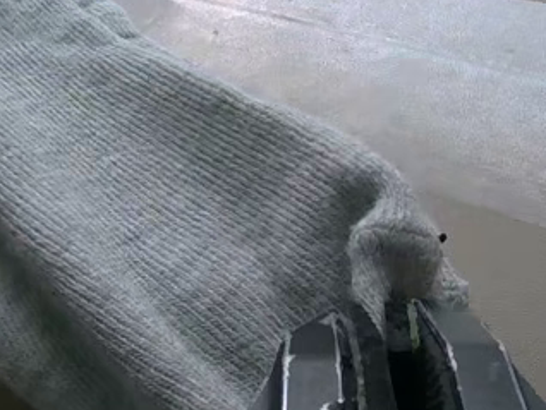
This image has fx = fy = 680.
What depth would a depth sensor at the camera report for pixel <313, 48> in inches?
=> 6.2 inches
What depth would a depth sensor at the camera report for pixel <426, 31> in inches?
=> 5.9 inches
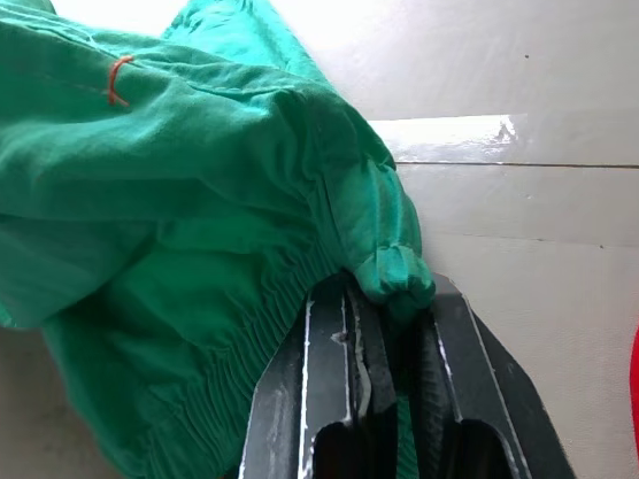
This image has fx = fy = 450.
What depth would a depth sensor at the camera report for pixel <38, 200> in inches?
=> 4.6 inches
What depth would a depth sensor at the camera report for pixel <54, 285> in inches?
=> 5.8 inches
